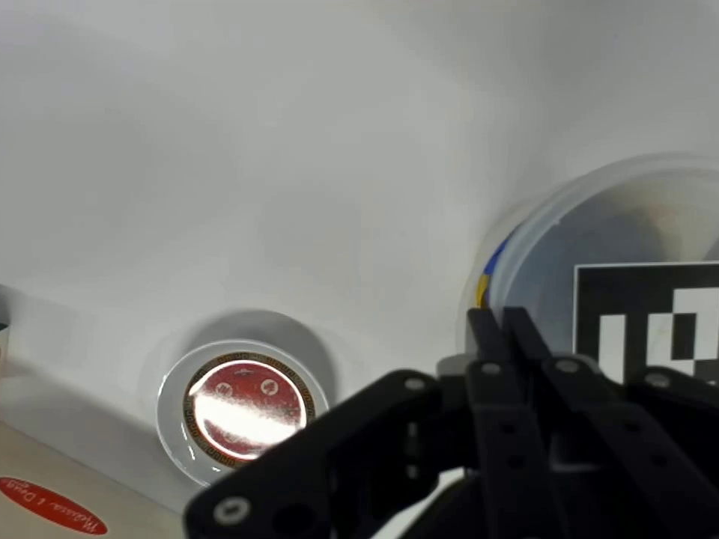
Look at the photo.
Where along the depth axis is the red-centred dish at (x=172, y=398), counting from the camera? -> Roughly 28.4 cm.
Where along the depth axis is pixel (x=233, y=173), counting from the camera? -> Roughly 26.1 cm.
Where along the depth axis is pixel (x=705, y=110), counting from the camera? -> Roughly 23.7 cm.
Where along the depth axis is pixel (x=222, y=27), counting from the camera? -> Roughly 24.6 cm.
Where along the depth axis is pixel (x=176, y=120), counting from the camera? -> Roughly 25.8 cm.
